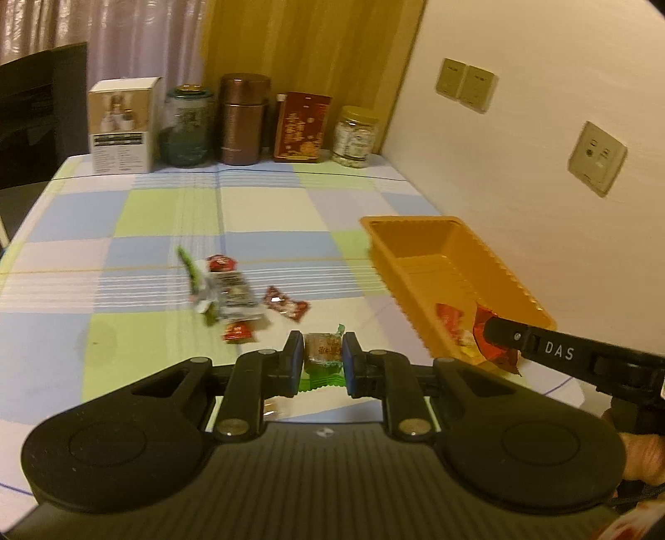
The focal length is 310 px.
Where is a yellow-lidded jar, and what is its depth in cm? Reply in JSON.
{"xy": [356, 126], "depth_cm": 67.6}
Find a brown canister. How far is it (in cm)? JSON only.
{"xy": [243, 92], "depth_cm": 54.3}
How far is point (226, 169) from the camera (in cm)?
61.4
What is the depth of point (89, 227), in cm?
39.0
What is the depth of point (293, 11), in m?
0.517
